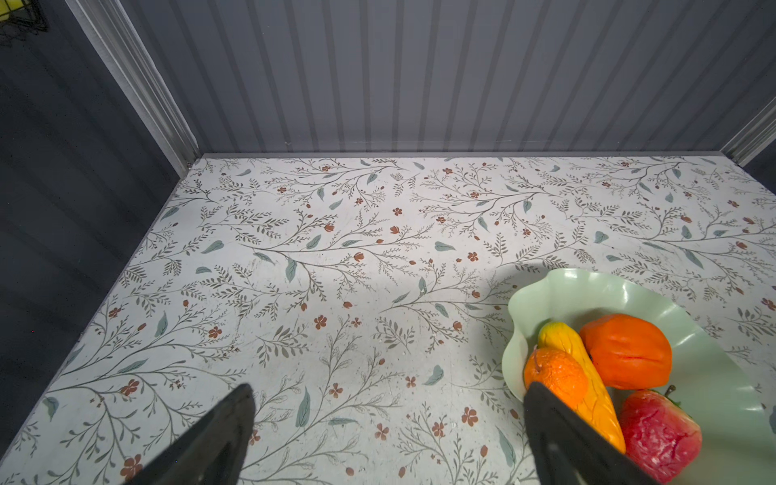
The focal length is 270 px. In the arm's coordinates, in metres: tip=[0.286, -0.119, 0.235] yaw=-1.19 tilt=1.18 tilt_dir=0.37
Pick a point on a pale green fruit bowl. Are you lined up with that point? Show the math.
Pale green fruit bowl: pixel (575, 295)
Going straight down, the gripper lands at: (382, 461)
Gap right in the image ≈ 0.233 m
Gap up in the image ≈ 0.144 m
Image right, in the arm's axes = (cos(yaw), sin(yaw)) = (cos(-1.19), sin(-1.19)) = (0.372, -0.928)
Image up, in the arm's axes = (-sin(yaw), cos(yaw)) = (0.928, 0.372)
Move = gap right × image right + gap up × image up = 0.233 × (0.372, -0.928) + 0.144 × (0.928, 0.372) = (0.220, -0.163) m
Goal = tip + move = (0.286, -0.119) + (0.220, -0.163) = (0.506, -0.282) m
Length of the move = √(0.220² + (-0.163)²) = 0.274 m
Lined up (within 0.02 m)? 0.274 ≥ 0.02, so no
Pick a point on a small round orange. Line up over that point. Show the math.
Small round orange: pixel (553, 369)
Going straight down, the gripper lands at: (382, 461)
Gap right in the image ≈ 0.161 m
Gap up in the image ≈ 0.058 m
Image right, in the arm's axes = (cos(yaw), sin(yaw)) = (cos(-1.19), sin(-1.19)) = (0.372, -0.928)
Image up, in the arm's axes = (-sin(yaw), cos(yaw)) = (0.928, 0.372)
Move = gap right × image right + gap up × image up = 0.161 × (0.372, -0.928) + 0.058 × (0.928, 0.372) = (0.114, -0.128) m
Goal = tip + move = (0.286, -0.119) + (0.114, -0.128) = (0.400, -0.247) m
Length of the move = √(0.114² + (-0.128)²) = 0.171 m
Lined up already (within 0.02 m)? 0.171 ≥ 0.02, so no
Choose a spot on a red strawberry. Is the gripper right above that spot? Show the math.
Red strawberry: pixel (661, 433)
Going straight down, the gripper lands at: (382, 461)
Gap right in the image ≈ 0.246 m
Gap up in the image ≈ 0.011 m
Image right, in the arm's axes = (cos(yaw), sin(yaw)) = (cos(-1.19), sin(-1.19)) = (0.372, -0.928)
Image up, in the arm's axes = (-sin(yaw), cos(yaw)) = (0.928, 0.372)
Move = gap right × image right + gap up × image up = 0.246 × (0.372, -0.928) + 0.011 × (0.928, 0.372) = (0.102, -0.224) m
Goal = tip + move = (0.286, -0.119) + (0.102, -0.224) = (0.388, -0.343) m
Length of the move = √(0.102² + (-0.224)²) = 0.246 m
Lined up (within 0.02 m)? 0.246 ≥ 0.02, so no
